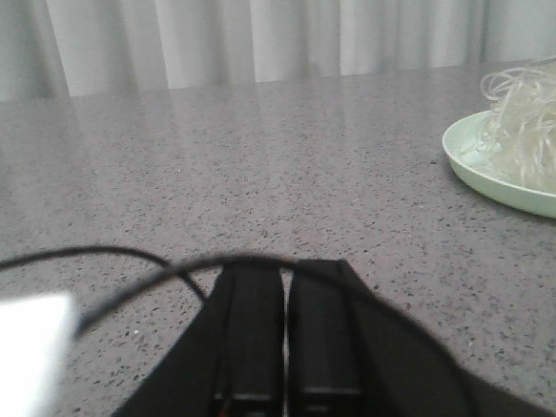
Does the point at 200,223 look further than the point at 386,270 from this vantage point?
Yes

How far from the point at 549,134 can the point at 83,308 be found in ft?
0.918

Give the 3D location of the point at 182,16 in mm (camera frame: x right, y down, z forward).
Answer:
(-135, -272, 656)

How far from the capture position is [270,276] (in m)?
0.103

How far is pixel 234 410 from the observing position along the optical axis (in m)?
0.072

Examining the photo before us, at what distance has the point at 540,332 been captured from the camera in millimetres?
201

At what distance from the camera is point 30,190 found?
1.315ft

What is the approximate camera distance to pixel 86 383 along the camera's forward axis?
0.670 feet

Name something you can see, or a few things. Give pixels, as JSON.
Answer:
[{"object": "thin black cable", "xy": [96, 250]}]

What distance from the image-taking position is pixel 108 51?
0.687 m

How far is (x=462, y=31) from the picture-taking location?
0.639 metres

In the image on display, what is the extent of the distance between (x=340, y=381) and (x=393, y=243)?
202 mm

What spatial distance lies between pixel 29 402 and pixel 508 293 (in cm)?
20.5

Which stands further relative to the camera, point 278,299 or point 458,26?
point 458,26

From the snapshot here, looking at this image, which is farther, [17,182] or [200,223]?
[17,182]

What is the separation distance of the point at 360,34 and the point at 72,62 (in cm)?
41.4

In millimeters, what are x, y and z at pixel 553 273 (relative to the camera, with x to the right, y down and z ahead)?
(138, 32, 235)

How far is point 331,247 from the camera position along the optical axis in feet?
0.904
